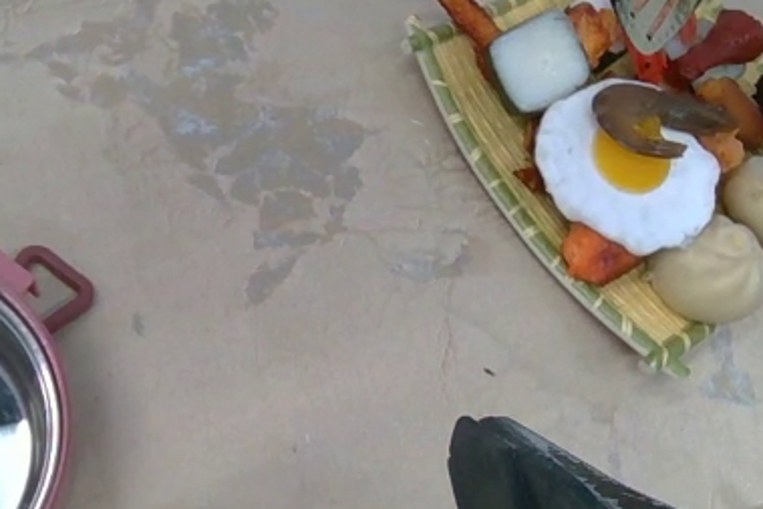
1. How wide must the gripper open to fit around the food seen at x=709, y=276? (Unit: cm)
about 4.9 cm
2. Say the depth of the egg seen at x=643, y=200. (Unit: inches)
about 16.2 in
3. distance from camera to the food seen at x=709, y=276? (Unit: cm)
about 41.1 cm
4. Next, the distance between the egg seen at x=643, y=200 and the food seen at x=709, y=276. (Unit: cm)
about 4.8 cm
